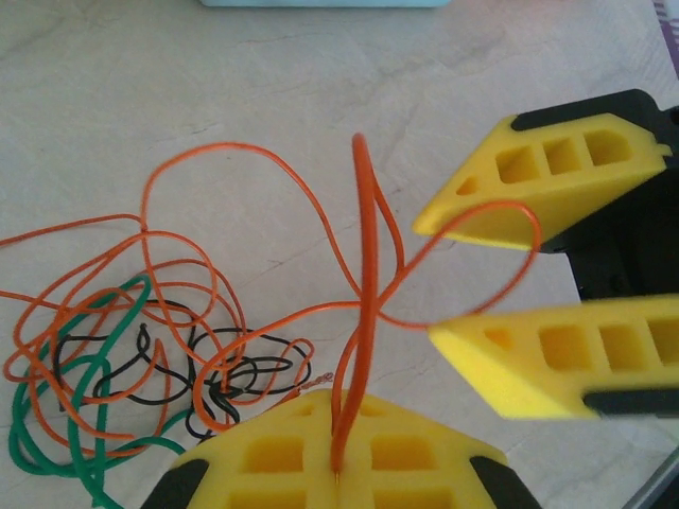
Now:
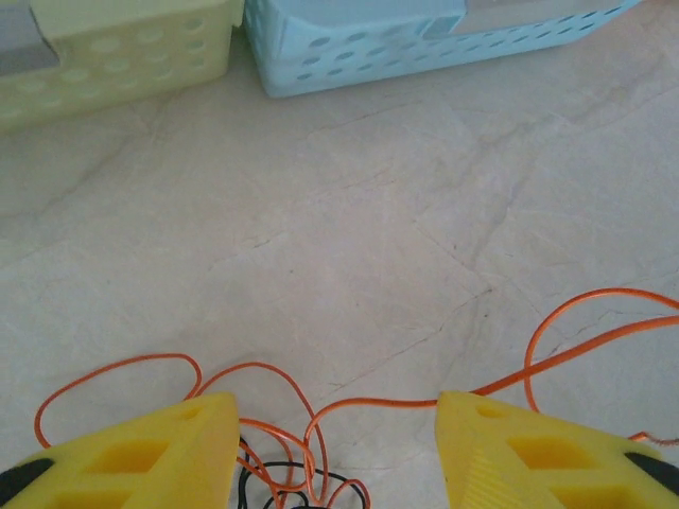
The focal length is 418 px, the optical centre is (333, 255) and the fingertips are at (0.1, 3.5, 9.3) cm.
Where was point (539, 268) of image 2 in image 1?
[435, 177]
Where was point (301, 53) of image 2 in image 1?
out of view
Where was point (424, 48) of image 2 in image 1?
out of view
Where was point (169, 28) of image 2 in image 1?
out of view
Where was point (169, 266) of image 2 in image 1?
[109, 141]
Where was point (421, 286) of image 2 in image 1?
[343, 182]
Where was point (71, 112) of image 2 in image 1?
out of view
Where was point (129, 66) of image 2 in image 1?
out of view
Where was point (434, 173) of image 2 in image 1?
[346, 91]
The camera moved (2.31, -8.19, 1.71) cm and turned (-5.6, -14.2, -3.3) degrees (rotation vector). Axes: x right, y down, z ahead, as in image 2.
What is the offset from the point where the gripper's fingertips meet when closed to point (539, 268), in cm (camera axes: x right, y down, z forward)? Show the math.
Same point in image 1: (435, 177)
Lens distortion: small
Without the rotation = (435, 177) rotated by (5.6, 14.2, 3.3) degrees = (565, 133)
Shift in y = 133 - 268 = -135 px
Pixels from centre = 133 - 255 = -122 px
Depth = (focal length * move down - pixels from centre * move ahead) / shift = (418 * (-8.19) - (-122) * 1.71) / (-135) = (-3423.42 - (-208.62)) / (-135) = -3214.8 / (-135) = 23.8 cm
Right of the camera = (x - centre x) * depth / focal length = (539 - 333) * 23.8 / 418 = 11.7 cm
Down from the camera = (y - centre y) * depth / focal length = (268 - 255) * 23.8 / 418 = 0.7 cm
From the fingertips = (right, down, depth) - fingertips = (11.7, 0.7, 23.8) - (0.1, 3.5, 9.3) = (11.6, -2.8, 14.5) cm
Between the fingers? no
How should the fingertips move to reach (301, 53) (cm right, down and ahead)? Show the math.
Same point in image 1: out of view, so can't triangulate
Depth: about 16.1 cm
Right of the camera = (x - centre x) * depth / focal length = (301 - 333) * 16.1 / 418 = -1.2 cm
Down from the camera = (y - centre y) * depth / focal length = (53 - 255) * 16.1 / 418 = -7.8 cm
From the fingertips = (right, down, depth) - fingertips = (-1.2, -7.8, 16.1) - (0.1, 3.5, 9.3) = (-1.3, -11.3, 6.8) cm
Between the fingers? no
